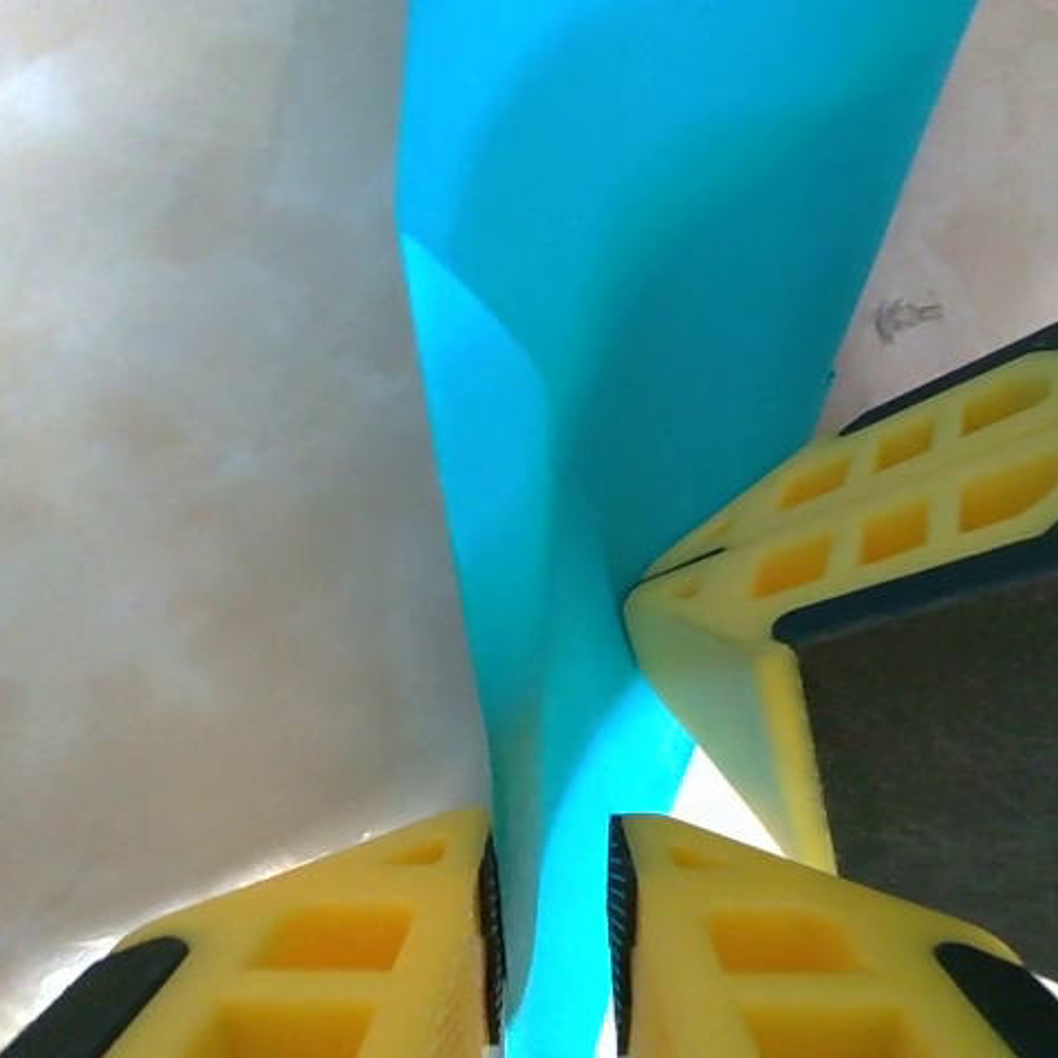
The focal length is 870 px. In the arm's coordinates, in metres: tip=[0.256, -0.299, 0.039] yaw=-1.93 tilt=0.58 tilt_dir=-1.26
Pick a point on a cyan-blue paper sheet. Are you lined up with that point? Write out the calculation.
Cyan-blue paper sheet: at (649, 192)
Where the gripper would land: (506, 802)
Gap right in the image ≈ 0.020 m
Gap up in the image ≈ 0.075 m
Image right, in the arm's axes = (cos(yaw), sin(yaw)) = (cos(-1.93), sin(-1.93)) = (-0.352, -0.936)
Image up, in the arm's axes = (-sin(yaw), cos(yaw)) = (0.936, -0.352)
Move = gap right * image right + gap up * image up = 0.020 * (-0.352, -0.936) + 0.075 * (0.936, -0.352) = (0.063, -0.045) m
Target = tip + move = (0.256, -0.299) + (0.063, -0.045) = (0.319, -0.344) m
Length of the move = sqrt(0.063^2 + (-0.045)^2) = 0.077 m
Lined up (within 0.02 m)? 0.077 >= 0.02, so no
